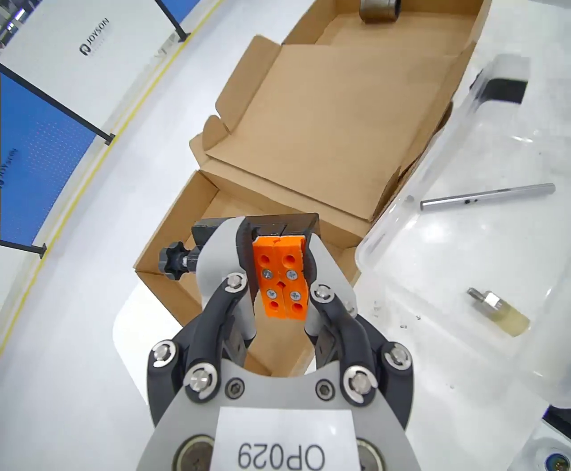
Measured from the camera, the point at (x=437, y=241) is 0.26 m away.
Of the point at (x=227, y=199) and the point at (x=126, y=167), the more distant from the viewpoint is the point at (x=126, y=167).
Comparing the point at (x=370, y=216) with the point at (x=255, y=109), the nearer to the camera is the point at (x=370, y=216).
